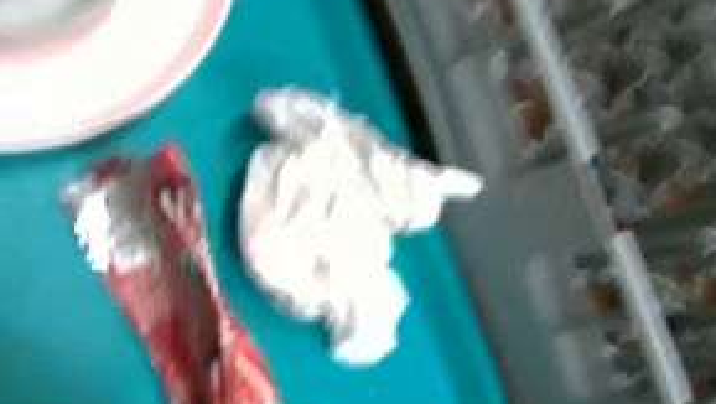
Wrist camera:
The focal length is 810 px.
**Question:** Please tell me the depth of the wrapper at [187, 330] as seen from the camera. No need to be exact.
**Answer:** 12 inches.

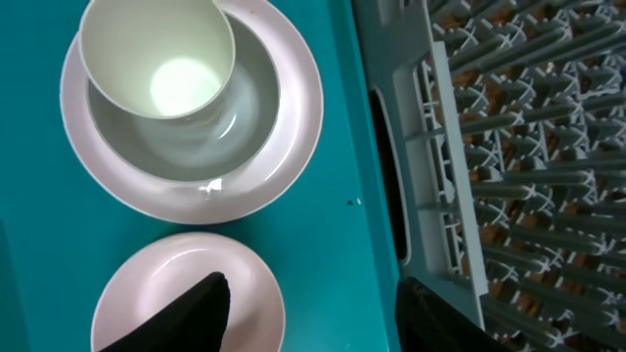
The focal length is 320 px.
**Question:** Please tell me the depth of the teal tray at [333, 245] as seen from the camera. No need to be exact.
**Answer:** 11 inches.

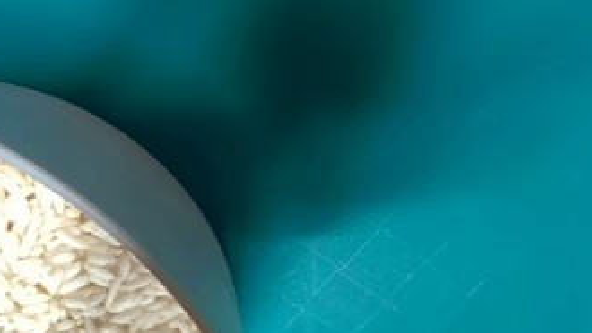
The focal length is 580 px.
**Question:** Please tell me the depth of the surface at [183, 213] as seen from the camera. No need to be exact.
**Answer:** 4 inches.

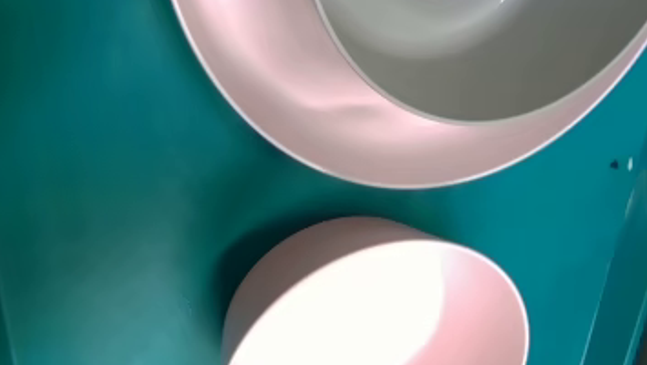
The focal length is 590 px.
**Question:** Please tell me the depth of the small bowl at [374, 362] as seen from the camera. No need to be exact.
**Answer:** 10 inches.

